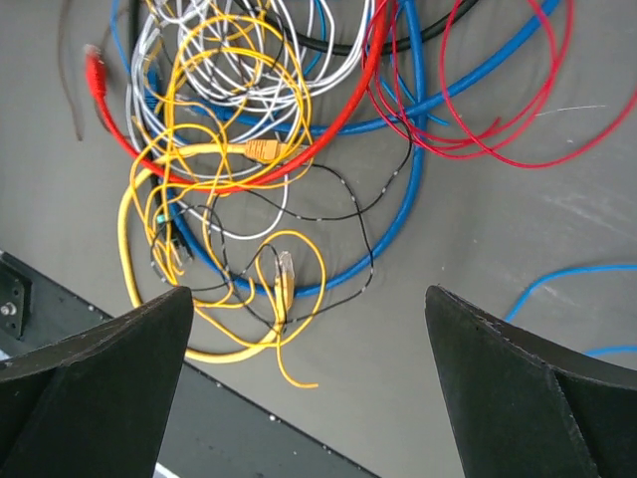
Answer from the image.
What's the camera's distance to point column 488, row 418? Report lengths in inches. A rough figure will do. Don't use digits.
Answer:
Four inches
Compared with point column 568, row 355, is point column 544, row 228 closer to the camera? Reply YES or NO.
Answer:
NO
Judging from the image, how far is point column 377, row 376 from point column 544, row 228? Report lengths in inches. A rough figure will do. Don't use digits.
Answer:
Six inches
Distance of point column 446, row 162 from the lens? Report lengths in inches. A rough figure will do. Don't use digits.
Answer:
Nine inches
Given point column 221, row 145 and point column 610, row 197, return the one farther from the camera.
Answer:
Point column 221, row 145
Check whether the distance from the camera to point column 377, row 376 is below 30 inches. Reply YES or NO.
Answer:
YES
